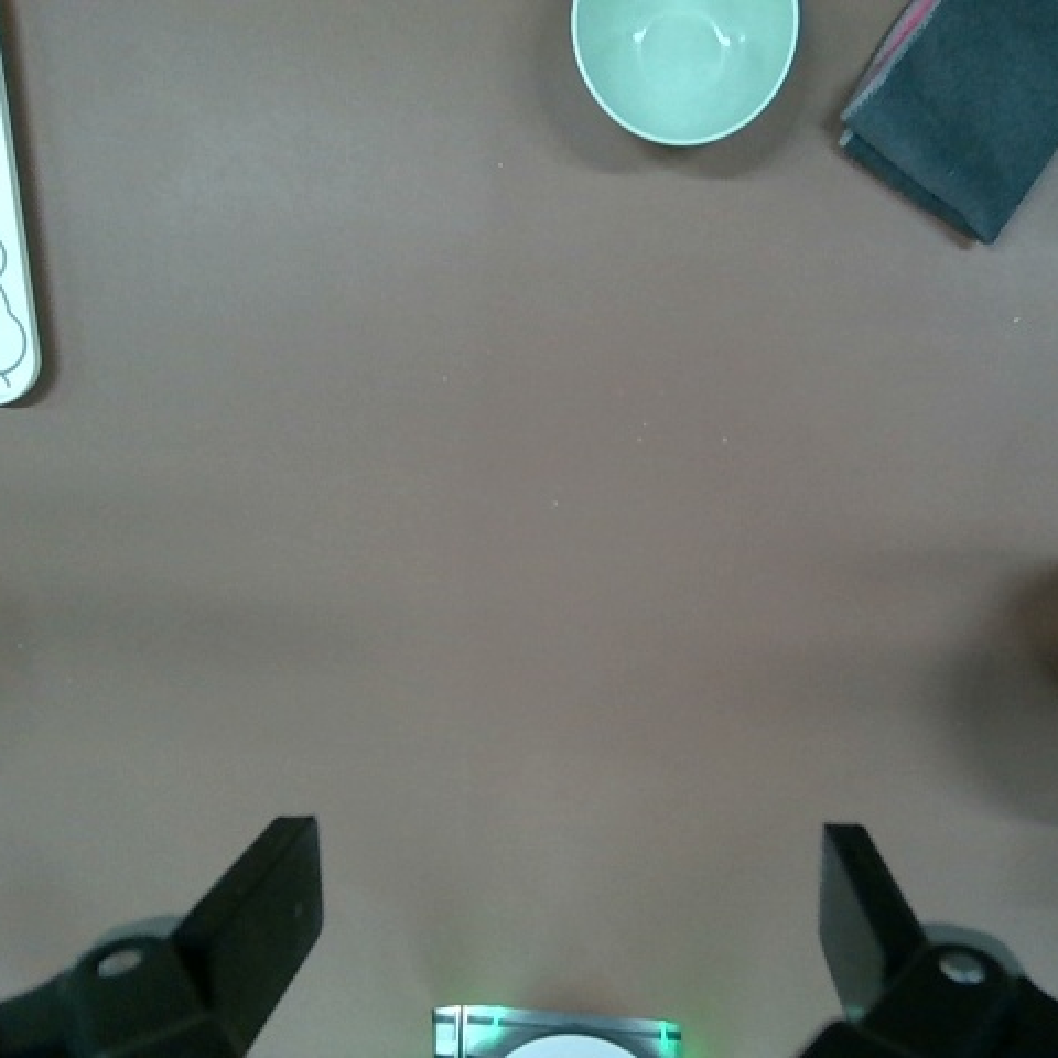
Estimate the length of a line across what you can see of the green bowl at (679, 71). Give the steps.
Actual span ~ 11.5 cm
Opposite edges: (580, 72), (787, 72)
Span in pixels = 787 - 580 = 207 px
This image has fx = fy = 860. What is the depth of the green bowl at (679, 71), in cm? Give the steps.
Depth = focal length * actual span / span in pixels = 860 * 11.5 / 207 = 47.8 cm
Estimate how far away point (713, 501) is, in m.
0.568
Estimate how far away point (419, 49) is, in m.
0.506
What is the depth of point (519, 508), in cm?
57.2
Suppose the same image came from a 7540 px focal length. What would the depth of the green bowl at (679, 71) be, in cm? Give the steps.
Depth = focal length * actual span / span in pixels = 7540 * 11.5 / 207 = 418.9 cm
